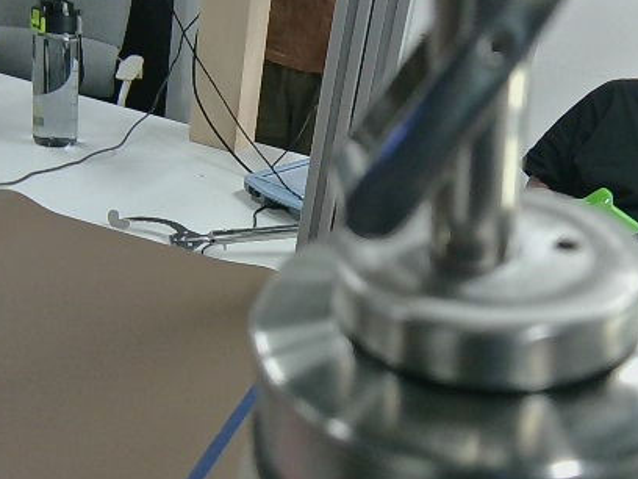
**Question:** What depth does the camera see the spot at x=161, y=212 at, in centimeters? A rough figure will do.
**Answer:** 107 centimeters from the camera.

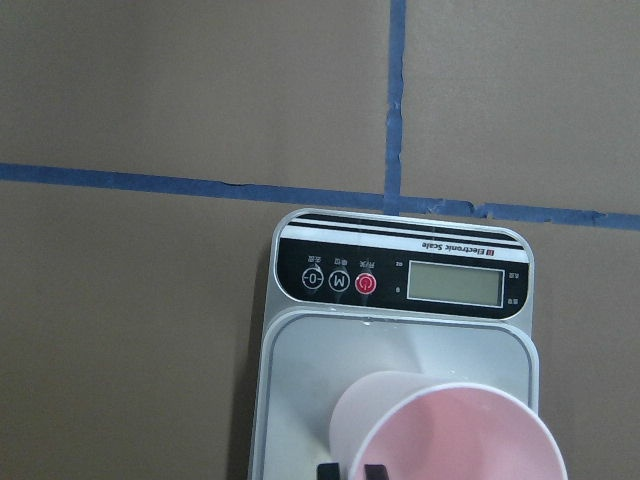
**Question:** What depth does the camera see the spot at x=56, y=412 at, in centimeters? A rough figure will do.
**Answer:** 26 centimeters from the camera.

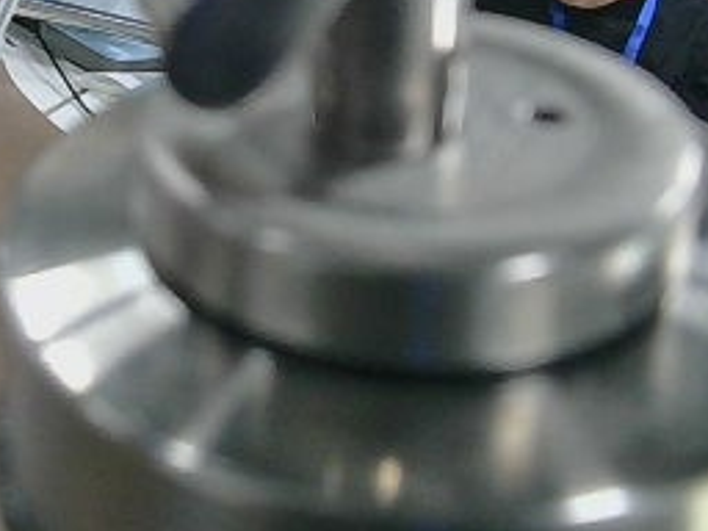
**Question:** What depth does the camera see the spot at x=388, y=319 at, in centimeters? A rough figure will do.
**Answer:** 14 centimeters from the camera.

